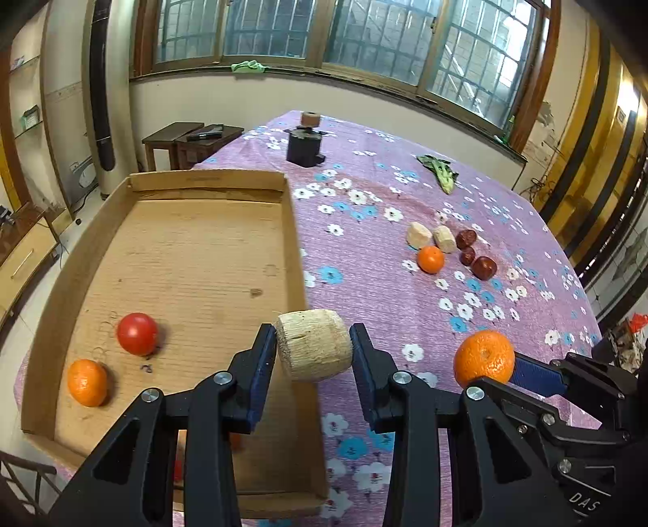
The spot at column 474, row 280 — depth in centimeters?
27.9
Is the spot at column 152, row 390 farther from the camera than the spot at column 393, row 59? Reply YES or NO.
NO
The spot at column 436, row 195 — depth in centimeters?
43.1
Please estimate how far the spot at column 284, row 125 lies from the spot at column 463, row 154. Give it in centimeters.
115.4
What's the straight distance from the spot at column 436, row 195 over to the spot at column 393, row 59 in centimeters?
127.0
